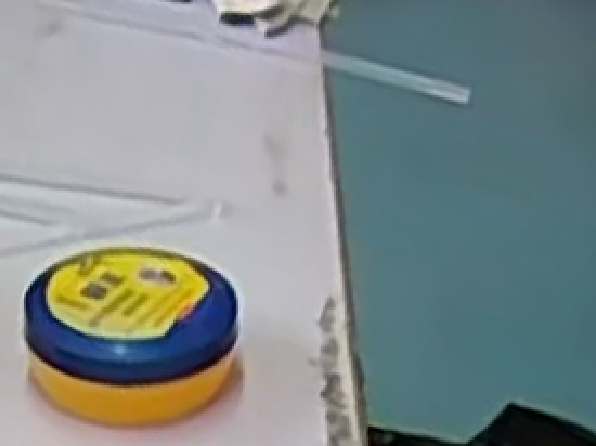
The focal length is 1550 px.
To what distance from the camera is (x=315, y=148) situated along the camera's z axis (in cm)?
71.5

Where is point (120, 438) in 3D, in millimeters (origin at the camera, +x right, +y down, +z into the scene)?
(-60, 73, 521)

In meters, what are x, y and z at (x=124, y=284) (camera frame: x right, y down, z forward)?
(-0.061, 0.022, 0.544)

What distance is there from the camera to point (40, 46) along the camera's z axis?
0.815 m

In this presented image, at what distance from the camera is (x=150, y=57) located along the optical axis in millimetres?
799

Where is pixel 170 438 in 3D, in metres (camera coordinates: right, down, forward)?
(-0.043, 0.073, 0.522)

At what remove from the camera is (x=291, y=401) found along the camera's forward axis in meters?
0.544

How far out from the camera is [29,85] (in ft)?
2.539

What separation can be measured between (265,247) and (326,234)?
3.1 cm

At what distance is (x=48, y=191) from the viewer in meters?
0.680

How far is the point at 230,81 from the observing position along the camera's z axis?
779mm

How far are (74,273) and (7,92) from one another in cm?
25.2

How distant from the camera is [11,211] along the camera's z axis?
0.654 metres

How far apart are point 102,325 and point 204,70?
0.984ft

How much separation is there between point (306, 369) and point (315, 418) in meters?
0.029

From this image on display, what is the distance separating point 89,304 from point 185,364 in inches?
1.56

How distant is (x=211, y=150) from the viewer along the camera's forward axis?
74.3 centimetres
